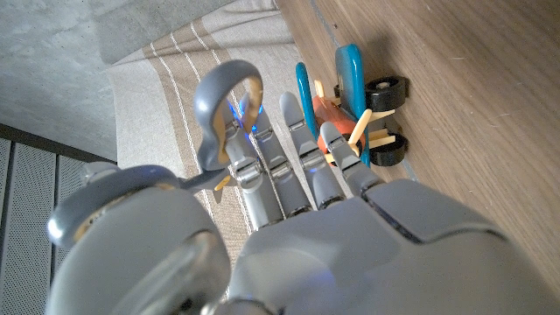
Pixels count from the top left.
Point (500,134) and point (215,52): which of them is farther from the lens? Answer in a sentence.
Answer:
That would be point (215,52).
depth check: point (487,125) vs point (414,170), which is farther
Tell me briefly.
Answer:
Probably point (414,170).
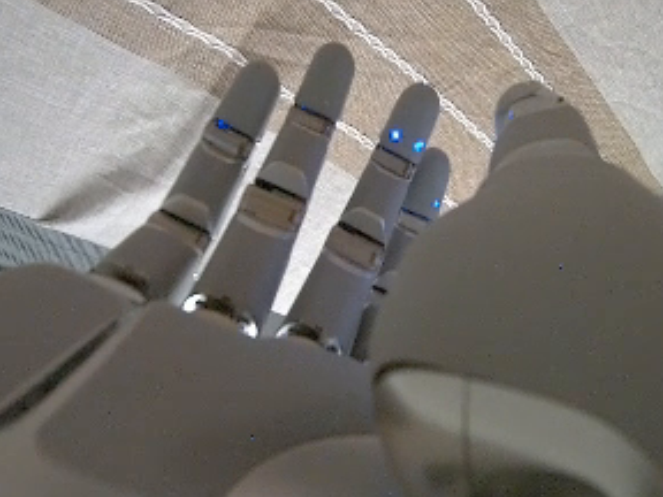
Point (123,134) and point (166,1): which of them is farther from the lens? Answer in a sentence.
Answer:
That would be point (123,134).
